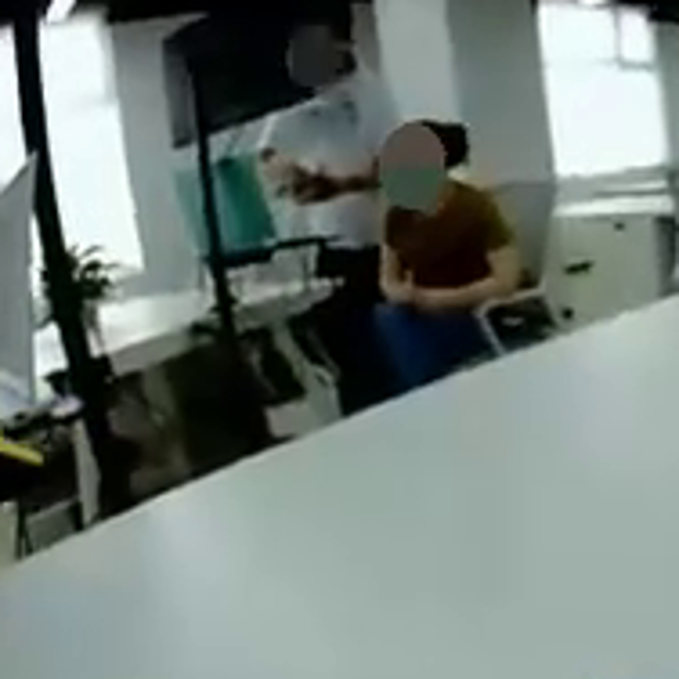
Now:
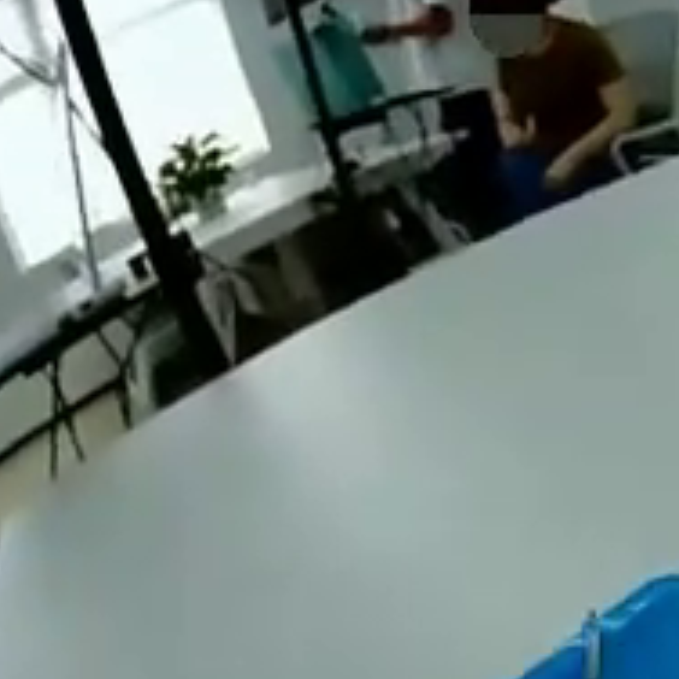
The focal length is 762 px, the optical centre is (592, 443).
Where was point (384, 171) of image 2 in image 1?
[262, 309]
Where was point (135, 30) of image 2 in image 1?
hidden
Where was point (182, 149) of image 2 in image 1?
[64, 256]
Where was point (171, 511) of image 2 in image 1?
[122, 631]
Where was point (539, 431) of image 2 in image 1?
[474, 587]
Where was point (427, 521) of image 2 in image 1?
[388, 658]
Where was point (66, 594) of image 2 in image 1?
out of view
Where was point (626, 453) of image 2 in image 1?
[554, 609]
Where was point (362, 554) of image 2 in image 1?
out of view
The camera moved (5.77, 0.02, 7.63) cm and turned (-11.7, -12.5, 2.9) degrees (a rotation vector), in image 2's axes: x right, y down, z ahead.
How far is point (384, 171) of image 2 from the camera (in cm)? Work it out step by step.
In image 1: (262, 309)
Lens distortion: too large to triangulate
Estimated depth ≈ 199.5 cm
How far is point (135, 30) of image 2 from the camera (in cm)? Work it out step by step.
In image 1: hidden, so can't triangulate
Estimated depth ≈ 312.6 cm
